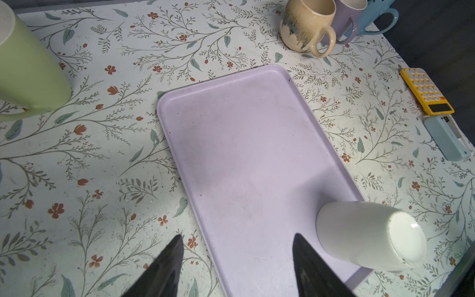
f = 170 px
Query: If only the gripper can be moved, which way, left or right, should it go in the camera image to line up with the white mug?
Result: right
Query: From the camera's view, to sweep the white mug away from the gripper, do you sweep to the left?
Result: no
